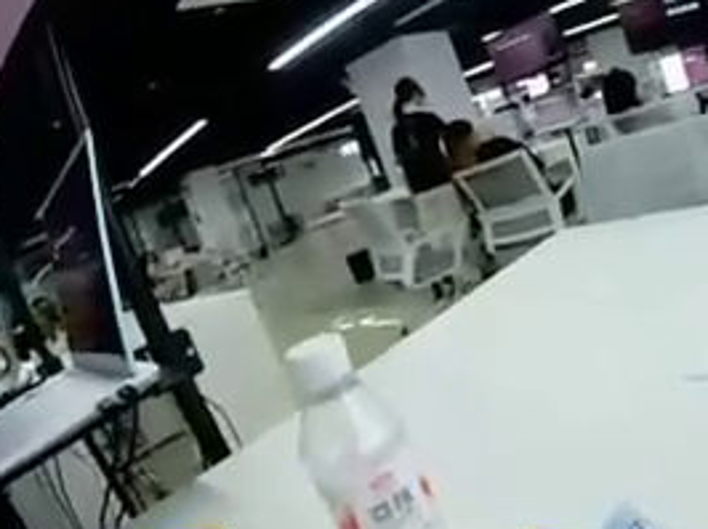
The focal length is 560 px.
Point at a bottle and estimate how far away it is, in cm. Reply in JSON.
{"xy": [355, 450], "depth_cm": 27.5}
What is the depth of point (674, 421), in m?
0.379
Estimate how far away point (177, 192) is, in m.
5.044
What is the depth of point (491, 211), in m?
3.032
